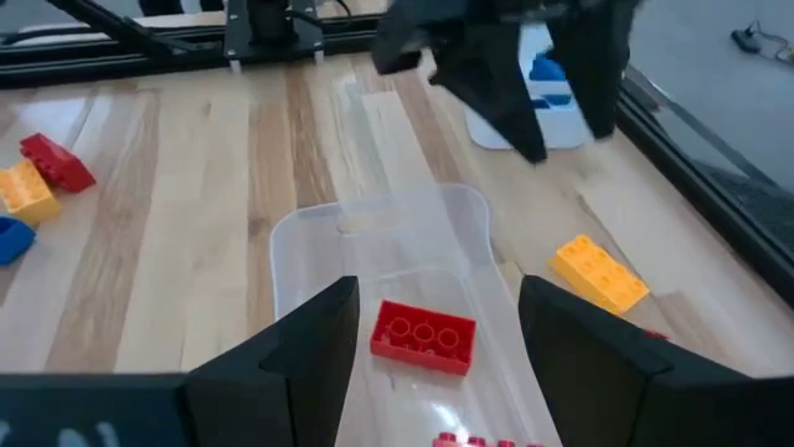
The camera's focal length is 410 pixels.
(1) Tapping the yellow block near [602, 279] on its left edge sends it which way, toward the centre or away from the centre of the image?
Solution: Away from the centre
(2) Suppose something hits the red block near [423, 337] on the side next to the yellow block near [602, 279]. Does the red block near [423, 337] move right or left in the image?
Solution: Left
